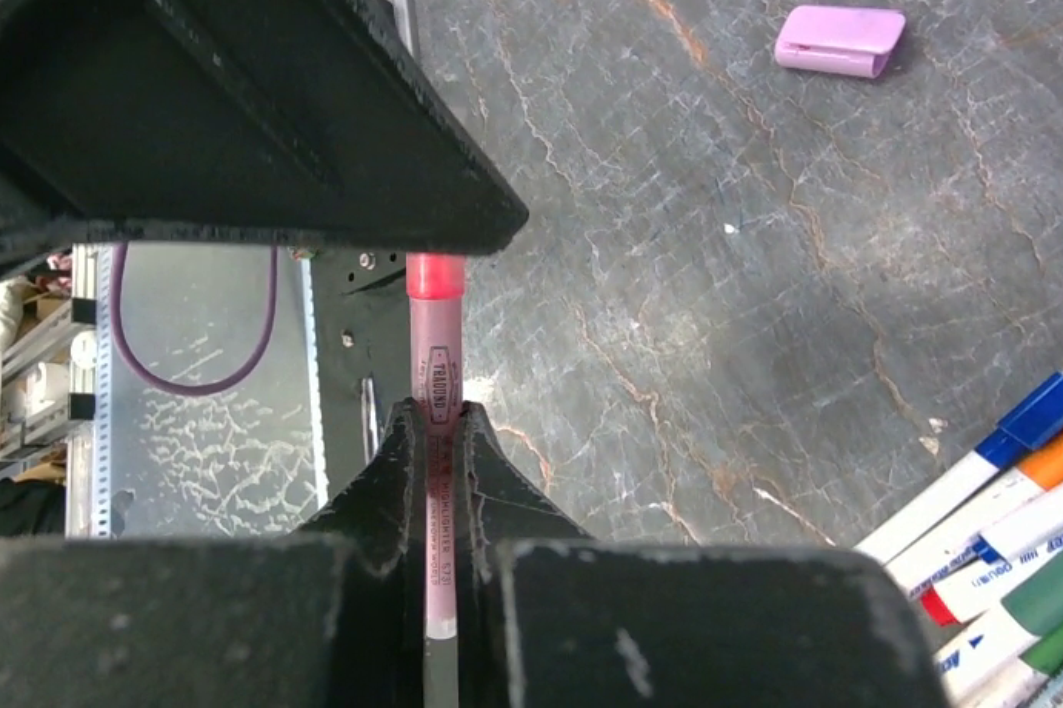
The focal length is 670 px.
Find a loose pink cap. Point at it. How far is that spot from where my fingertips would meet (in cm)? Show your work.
Where the fingertips would meet: at (444, 415), depth ≈ 15.0 cm
Loose pink cap: at (842, 39), depth ≈ 24.6 cm
Forward = object depth - fingertip depth = 24.6 - 15.0 = 9.6 cm
Right of the fingertips ≈ 14.7 cm
Down from the fingertips ≈ -12.9 cm
Total distance = √(forward² + right² + down²) = √(9.6² + 14.7² + (-12.9)²) = 21.8 cm
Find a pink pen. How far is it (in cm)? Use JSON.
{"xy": [434, 347], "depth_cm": 13.9}
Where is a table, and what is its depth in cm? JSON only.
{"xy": [726, 277], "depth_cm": 28.1}
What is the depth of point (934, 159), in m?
0.237
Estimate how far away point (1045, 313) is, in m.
0.212
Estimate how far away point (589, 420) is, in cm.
31.8
